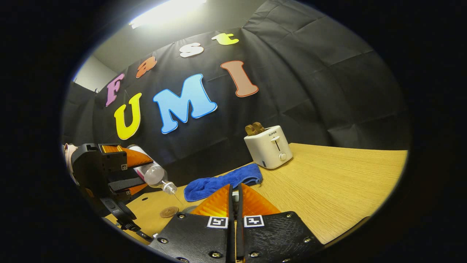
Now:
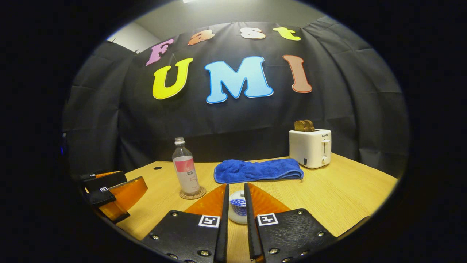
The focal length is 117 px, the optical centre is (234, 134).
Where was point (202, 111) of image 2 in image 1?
[161, 143]
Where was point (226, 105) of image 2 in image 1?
[179, 131]
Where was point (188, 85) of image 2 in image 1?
[143, 120]
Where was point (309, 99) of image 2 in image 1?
[258, 99]
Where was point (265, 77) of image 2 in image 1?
[207, 94]
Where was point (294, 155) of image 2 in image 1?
[256, 159]
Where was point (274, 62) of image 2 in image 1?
[214, 74]
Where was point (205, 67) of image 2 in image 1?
[153, 99]
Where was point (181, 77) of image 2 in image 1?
[136, 114]
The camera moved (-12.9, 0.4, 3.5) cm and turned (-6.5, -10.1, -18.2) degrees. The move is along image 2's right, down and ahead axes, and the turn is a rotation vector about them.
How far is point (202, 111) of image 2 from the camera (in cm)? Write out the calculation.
In image 1: (161, 143)
Lens distortion: too large to triangulate
Estimated depth ≈ 64.0 cm
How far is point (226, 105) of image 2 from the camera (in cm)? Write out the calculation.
In image 1: (179, 131)
Lens distortion: too large to triangulate
Estimated depth ≈ 62.8 cm
